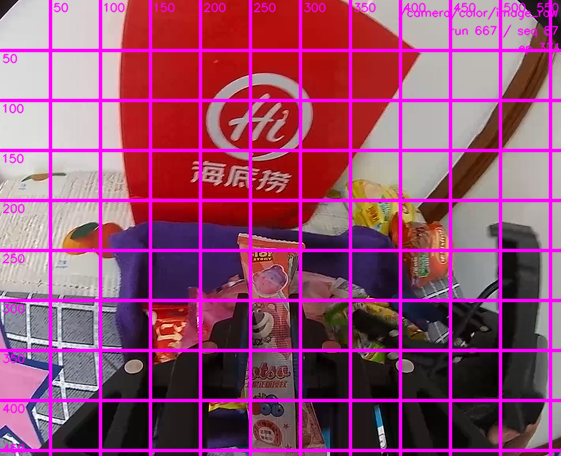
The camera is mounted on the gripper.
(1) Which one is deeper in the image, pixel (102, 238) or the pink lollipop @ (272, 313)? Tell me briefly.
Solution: The more distant is pixel (102, 238).
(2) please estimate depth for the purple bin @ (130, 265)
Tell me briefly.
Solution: Its depth is about 18.6 centimeters.
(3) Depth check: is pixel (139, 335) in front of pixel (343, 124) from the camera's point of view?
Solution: yes
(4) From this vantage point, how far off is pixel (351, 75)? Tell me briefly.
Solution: It's 15.6 centimeters away.
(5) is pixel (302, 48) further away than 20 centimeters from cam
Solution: no
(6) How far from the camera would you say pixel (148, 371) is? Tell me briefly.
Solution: 6.1 centimeters, roughly.
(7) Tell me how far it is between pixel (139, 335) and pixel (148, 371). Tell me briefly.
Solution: Just about 12.2 centimeters.
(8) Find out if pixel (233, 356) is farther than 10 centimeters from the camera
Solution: no
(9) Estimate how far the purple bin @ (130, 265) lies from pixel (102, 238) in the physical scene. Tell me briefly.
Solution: I'd say 7.6 centimeters.
